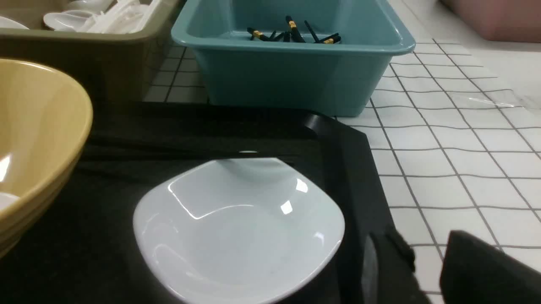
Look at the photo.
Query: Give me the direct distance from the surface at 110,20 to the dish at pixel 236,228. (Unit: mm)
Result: Roughly 394 mm.
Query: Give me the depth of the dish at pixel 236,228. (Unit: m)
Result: Close to 0.276 m.
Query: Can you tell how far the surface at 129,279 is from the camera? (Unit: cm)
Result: The camera is 24.9 cm from the surface at 129,279.
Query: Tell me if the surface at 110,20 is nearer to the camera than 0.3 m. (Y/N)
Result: N
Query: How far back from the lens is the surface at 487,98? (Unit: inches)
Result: Looks like 18.0 in.
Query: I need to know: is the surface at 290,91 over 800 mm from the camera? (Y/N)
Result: N
